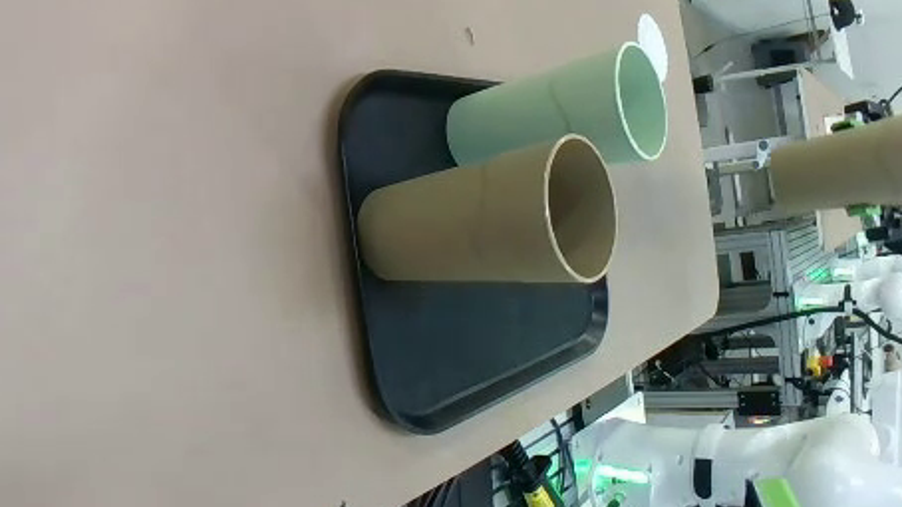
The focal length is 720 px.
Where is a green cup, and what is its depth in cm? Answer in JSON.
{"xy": [604, 98], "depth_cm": 47.7}
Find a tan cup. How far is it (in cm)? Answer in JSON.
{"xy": [529, 213], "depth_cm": 38.6}
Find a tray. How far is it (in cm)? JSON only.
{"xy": [450, 346], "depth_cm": 54.9}
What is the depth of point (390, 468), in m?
0.481
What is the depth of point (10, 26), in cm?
28.2
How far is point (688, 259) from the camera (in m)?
1.003
